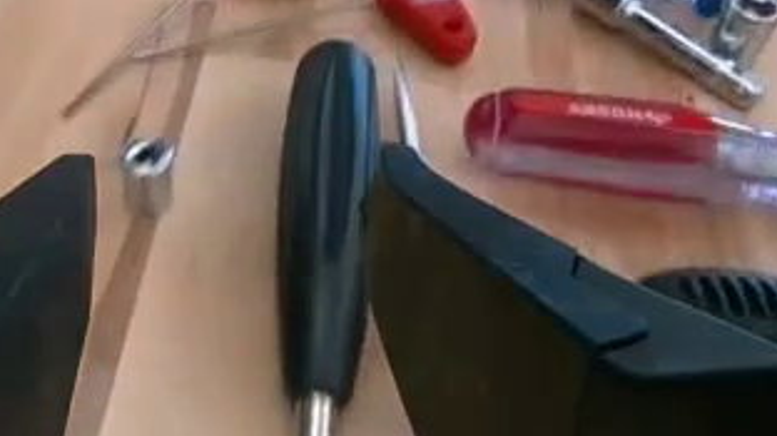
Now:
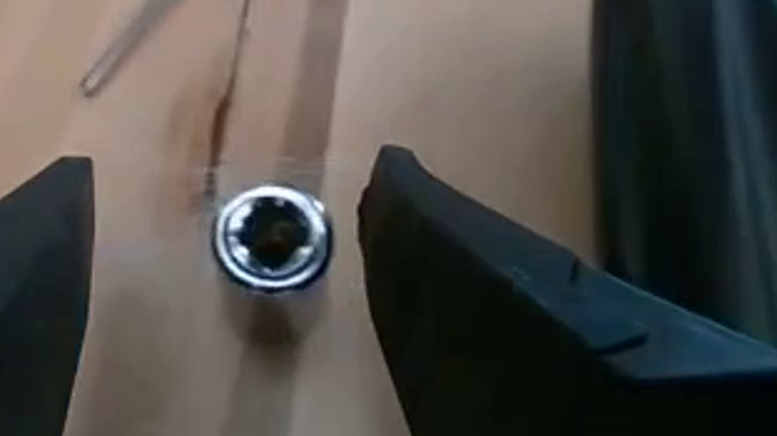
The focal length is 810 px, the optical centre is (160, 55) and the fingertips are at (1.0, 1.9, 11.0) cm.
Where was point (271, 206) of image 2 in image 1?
[152, 146]
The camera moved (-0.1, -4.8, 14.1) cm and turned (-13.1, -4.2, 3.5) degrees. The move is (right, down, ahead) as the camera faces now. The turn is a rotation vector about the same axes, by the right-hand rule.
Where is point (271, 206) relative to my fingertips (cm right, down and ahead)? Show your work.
In image 1: (152, 146)
Lens distortion: small
Without the rotation = (152, 146) rotated by (13.1, 4.2, -3.5) degrees = (212, -41)
Disparity in y = -41 − 206 = -247 px
Pixels from centre = -41 − 55 = -96 px
Depth = (focal length × move down − pixels from centre × move ahead) / disparity = (810 × (-4.8) − (-96) × 14.1) / (-247) = (-3888 − (-1353.6)) / (-247) = -2534.4 / (-247) = 10.3 cm
Right of the camera = (x − centre x) × depth / focal length = (271 − 160) × 10.3 / 810 = 1.4 cm
Down from the camera = (y − centre y) × depth / focal length = (206 − 55) × 10.3 / 810 = 1.9 cm
Offset = (right, down, depth) − fingertips = (1.4, 1.9, 10.3) − (1.0, 1.9, 11.0) = (0.4, 0.0, -0.7) cm
Between the fingers? yes
